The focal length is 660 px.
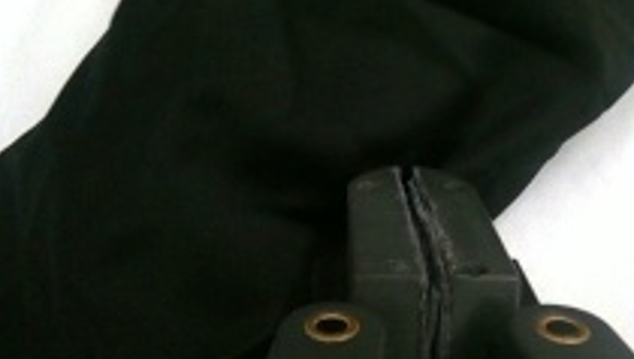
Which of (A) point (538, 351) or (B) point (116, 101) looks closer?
(A) point (538, 351)

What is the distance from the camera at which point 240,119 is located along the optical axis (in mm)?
98

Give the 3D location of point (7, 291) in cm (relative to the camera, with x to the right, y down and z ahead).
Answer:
(-4.4, 1.6, 9.6)

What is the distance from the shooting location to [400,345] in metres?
0.077

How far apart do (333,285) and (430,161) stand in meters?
0.024

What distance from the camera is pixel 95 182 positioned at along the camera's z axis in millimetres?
100

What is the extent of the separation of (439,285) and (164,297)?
4.0 centimetres

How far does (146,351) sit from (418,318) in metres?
0.039

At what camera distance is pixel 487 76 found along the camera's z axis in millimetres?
102

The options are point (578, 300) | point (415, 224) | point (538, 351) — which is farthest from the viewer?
point (578, 300)

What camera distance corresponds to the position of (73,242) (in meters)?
0.097

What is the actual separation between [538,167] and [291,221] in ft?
0.136

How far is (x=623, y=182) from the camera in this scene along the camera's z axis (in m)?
0.121

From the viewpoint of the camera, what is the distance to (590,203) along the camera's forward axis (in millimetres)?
119

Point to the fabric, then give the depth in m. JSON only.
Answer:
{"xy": [206, 149], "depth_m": 0.099}

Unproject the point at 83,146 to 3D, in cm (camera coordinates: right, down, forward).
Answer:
(-3.5, -0.5, 10.1)

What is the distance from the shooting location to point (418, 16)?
0.330 feet
